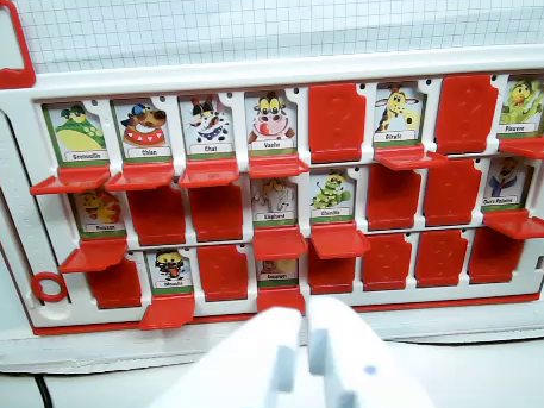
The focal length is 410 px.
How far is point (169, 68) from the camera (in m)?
0.19
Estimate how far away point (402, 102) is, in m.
0.21
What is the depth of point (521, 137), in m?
0.22
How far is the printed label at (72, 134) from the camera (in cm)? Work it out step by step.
Physical size ≈ 2.5 cm
Endpoints: (51, 140), (100, 127)
Size in the image = √((100 - 51)² + (140 - 127)²) = 51 px
Depth = focal length × physical size / size in the image = 410 × 2.5 / 51 = 20.1 cm
